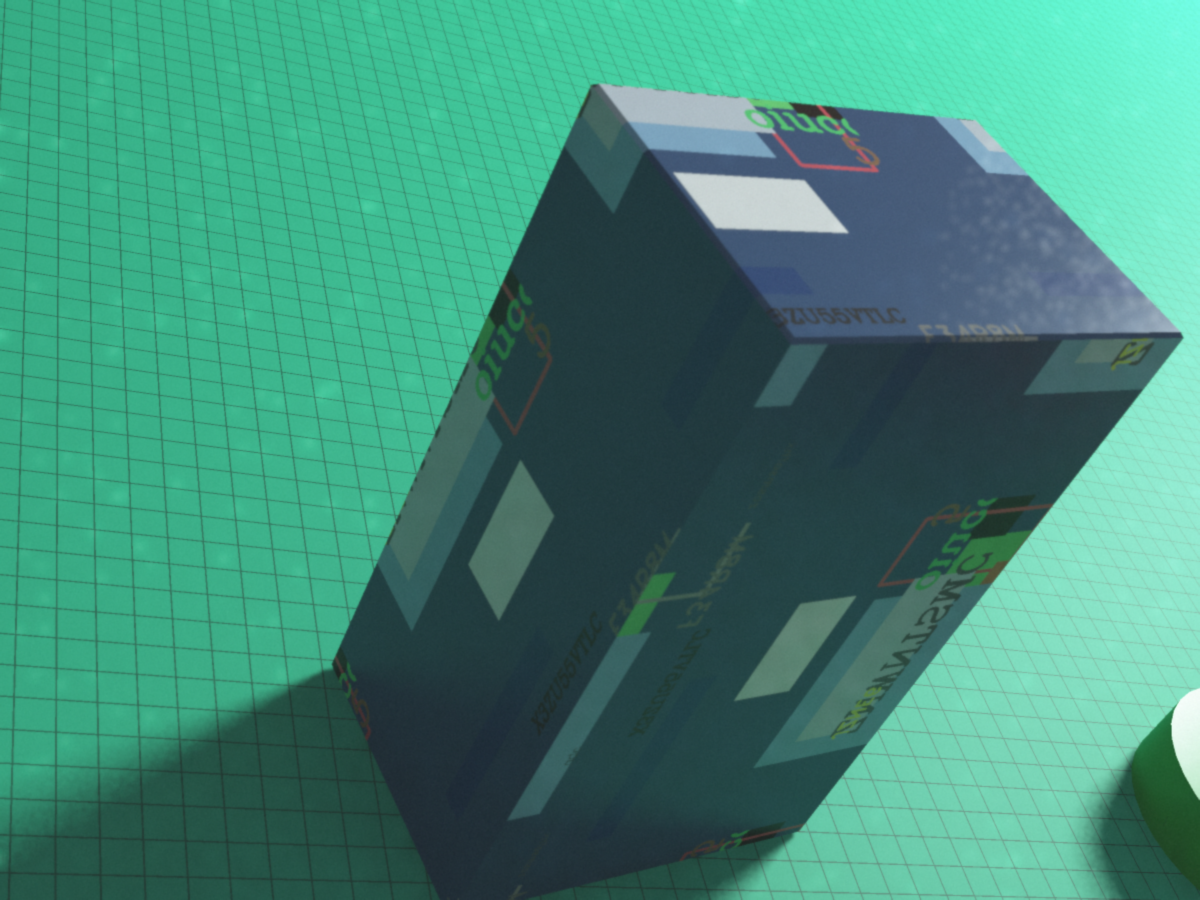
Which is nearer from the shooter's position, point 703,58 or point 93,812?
point 93,812

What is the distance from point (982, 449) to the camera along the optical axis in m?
0.296

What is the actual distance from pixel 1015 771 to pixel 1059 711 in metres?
0.034

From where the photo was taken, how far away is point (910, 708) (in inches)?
17.35

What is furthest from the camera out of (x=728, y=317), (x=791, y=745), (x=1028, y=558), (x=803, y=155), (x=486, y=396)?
(x=1028, y=558)

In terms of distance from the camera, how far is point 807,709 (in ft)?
1.123

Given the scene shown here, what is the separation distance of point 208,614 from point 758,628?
0.133m

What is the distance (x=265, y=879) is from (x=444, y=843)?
3.6cm

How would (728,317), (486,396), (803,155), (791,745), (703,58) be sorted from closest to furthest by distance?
1. (728,317)
2. (803,155)
3. (486,396)
4. (791,745)
5. (703,58)

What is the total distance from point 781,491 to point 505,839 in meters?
0.096

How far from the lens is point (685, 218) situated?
0.863 ft

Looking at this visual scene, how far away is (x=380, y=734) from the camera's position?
0.355 metres

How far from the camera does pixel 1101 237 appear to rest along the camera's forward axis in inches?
28.47

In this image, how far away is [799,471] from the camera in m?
0.272

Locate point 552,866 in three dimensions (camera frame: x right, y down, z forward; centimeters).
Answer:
(-1.0, 8.5, 34.0)

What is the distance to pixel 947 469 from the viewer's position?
29.5 centimetres

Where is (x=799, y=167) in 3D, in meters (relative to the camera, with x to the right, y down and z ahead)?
(0.034, -0.049, 0.288)

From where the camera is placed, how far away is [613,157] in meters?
0.278

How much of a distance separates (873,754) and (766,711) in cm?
9.8

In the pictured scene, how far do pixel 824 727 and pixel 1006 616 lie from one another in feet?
0.504

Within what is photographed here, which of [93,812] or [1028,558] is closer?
[93,812]

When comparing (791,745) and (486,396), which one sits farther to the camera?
(791,745)

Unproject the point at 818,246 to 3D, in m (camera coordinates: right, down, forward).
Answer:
(0.035, -0.033, 0.269)
